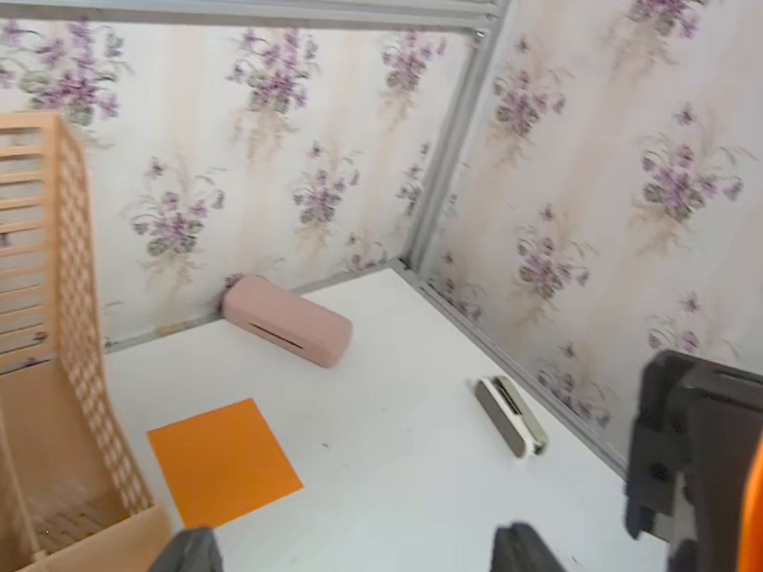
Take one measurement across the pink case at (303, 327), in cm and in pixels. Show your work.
Real size ~ 17.2 cm
Edges: (226, 290), (347, 349)
Size in the image = sqrt((347 - 226)**2 + (349 - 290)**2) = 135 px
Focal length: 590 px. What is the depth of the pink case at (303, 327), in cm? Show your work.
Depth = focal length * real size / size in the image = 590 * 17.2 / 135 = 75.2 cm
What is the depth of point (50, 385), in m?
0.607
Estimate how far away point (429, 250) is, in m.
1.022
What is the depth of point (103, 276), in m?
0.670
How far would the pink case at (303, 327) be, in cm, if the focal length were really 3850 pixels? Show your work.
Depth = focal length * real size / size in the image = 3850 * 17.2 / 135 = 490.5 cm
